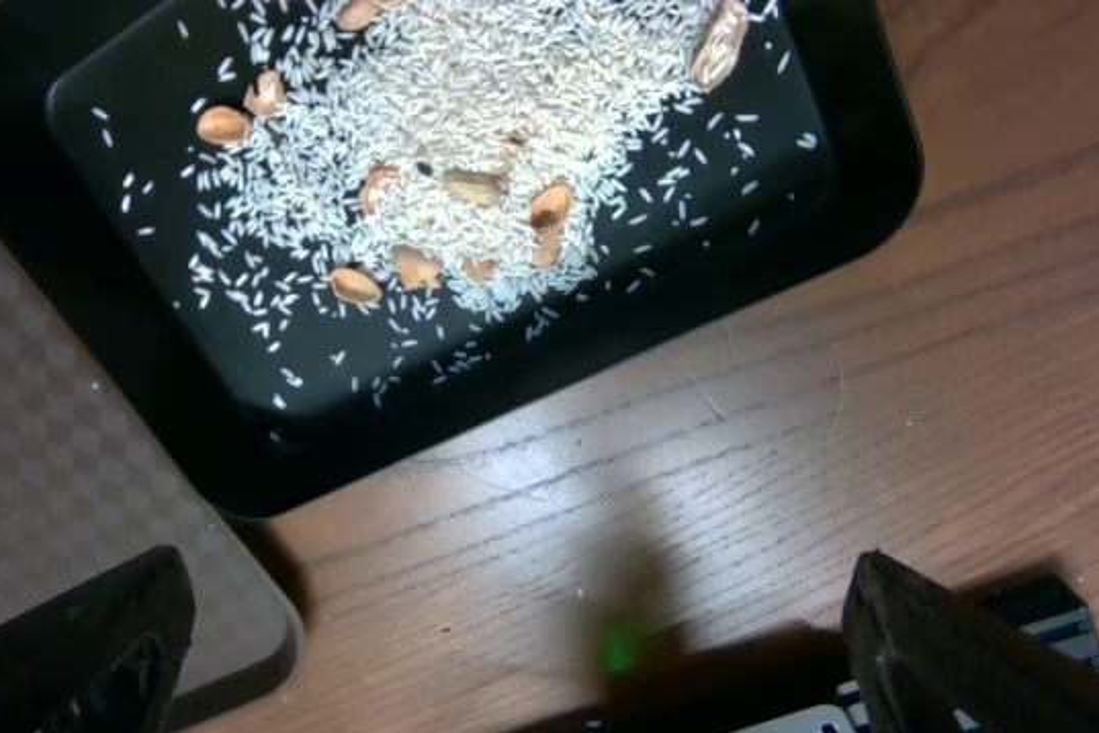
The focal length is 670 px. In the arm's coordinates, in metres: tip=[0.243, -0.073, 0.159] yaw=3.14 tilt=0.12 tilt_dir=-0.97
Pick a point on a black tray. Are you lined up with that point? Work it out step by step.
Black tray: at (17, 74)
Spot straight below the gripper: (542, 313)
Error right in the image ≈ -0.181 m
Error up in the image ≈ 0.084 m
Image right, in the arm's axes = (cos(yaw), sin(yaw)) = (cos(3.14), sin(3.14)) = (-1.000, 0.002)
Image up, in the arm's axes = (-sin(yaw), cos(yaw)) = (-0.002, -1.000)
Move = error right × image right + error up × image up = -0.181 × (-1.000, 0.002) + 0.084 × (-0.002, -1.000) = (0.181, -0.084) m
New position = tip + move = (0.243, -0.073) + (0.181, -0.084) = (0.424, -0.157) m
Distance to move = √(0.181² + (-0.084)²) = 0.200 m
Lined up (within 0.02 m)? 0.200 ≥ 0.02, so no
